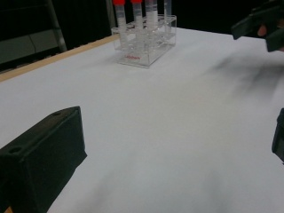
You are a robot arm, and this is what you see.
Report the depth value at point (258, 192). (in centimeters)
Looks like 16.2 centimeters.
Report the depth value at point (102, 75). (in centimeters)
Looks like 39.1 centimeters.
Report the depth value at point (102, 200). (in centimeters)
Looks like 17.5 centimeters.
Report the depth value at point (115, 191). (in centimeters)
Looks like 18.1 centimeters.
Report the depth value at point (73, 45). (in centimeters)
Looks like 237.5 centimeters.
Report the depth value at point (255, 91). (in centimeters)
Looks like 29.5 centimeters.
